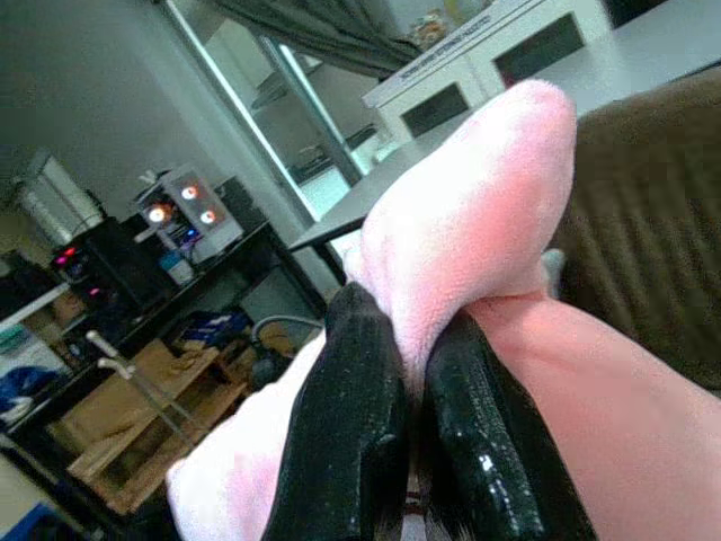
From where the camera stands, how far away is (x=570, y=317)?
0.368 ft

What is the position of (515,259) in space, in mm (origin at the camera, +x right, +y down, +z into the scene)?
(30, -1, 88)

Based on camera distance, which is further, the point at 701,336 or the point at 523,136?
the point at 701,336

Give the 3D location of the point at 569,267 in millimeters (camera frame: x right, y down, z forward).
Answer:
(285, 1, 623)

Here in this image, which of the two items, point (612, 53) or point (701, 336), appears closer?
point (701, 336)

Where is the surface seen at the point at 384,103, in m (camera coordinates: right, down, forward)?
(0.077, -0.546, 1.521)

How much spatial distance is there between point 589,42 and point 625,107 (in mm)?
706

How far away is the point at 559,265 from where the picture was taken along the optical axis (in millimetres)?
600

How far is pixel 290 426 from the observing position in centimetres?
6.5

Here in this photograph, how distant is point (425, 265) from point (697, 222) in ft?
1.930

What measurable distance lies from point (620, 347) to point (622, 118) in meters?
0.598

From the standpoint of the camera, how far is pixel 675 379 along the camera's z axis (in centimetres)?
11.2

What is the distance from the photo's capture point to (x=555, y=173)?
3.58 inches

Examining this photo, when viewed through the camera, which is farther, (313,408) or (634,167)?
(634,167)

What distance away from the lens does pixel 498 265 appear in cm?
8.5

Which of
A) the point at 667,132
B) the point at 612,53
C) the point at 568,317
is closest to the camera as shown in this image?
the point at 568,317

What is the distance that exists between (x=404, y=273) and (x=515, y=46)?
4.532 ft

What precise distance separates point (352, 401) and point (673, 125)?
0.639 metres

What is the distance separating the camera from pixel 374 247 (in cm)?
8.6

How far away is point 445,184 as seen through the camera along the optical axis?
0.086 metres

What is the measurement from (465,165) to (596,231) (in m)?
0.590

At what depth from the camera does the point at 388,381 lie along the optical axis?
0.065 m

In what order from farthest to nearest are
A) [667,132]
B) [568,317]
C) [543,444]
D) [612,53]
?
[612,53]
[667,132]
[568,317]
[543,444]
